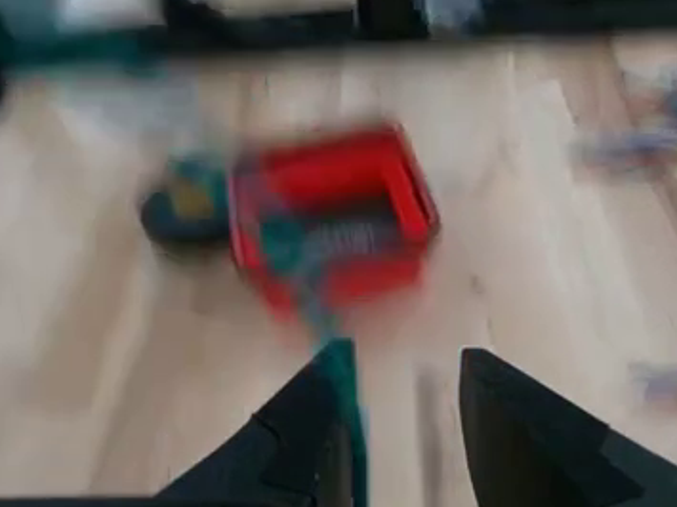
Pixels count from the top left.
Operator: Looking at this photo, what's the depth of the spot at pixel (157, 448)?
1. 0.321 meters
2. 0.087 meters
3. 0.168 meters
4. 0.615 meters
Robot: 1.
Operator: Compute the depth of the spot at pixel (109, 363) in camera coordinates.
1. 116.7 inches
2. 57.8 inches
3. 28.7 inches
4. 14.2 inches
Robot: 4.
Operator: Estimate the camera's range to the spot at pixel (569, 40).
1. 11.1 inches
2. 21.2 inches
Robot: 2.
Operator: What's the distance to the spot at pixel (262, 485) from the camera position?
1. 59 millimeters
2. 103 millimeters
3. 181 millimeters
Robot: 1.
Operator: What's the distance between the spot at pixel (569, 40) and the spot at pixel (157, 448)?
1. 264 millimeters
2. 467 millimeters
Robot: 2.
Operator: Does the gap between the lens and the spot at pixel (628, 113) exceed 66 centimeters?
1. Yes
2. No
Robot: 2.
